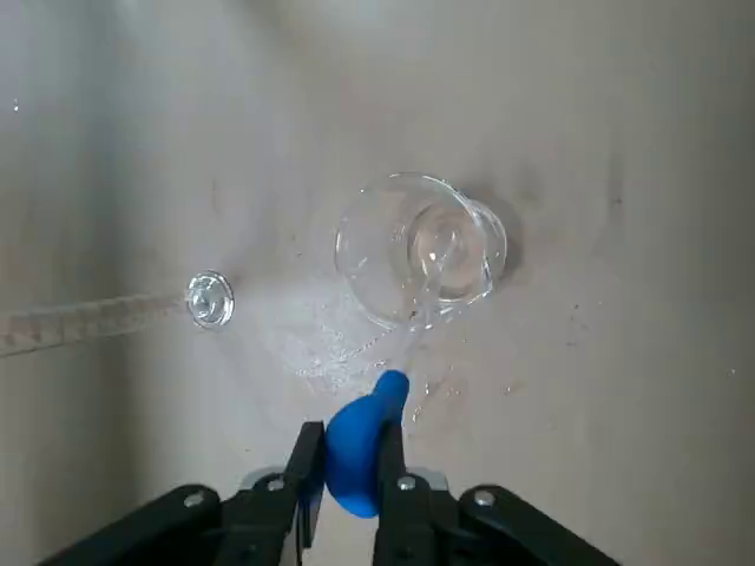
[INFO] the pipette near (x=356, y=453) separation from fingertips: 17 millimetres
